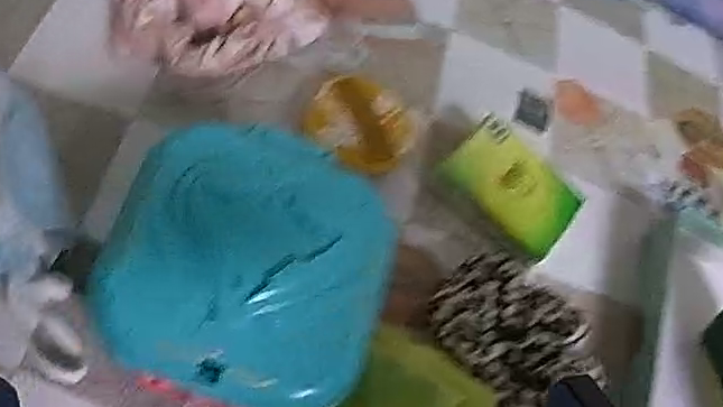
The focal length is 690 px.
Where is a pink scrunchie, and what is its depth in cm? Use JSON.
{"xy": [213, 18], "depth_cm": 30.9}
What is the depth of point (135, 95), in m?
0.316
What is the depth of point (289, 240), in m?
0.201
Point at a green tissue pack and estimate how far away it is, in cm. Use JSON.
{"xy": [510, 186], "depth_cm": 30.3}
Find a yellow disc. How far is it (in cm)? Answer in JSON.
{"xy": [359, 119], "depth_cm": 31.3}
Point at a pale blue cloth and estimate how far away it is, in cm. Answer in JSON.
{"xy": [11, 164], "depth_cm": 23.8}
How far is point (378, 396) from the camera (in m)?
0.232
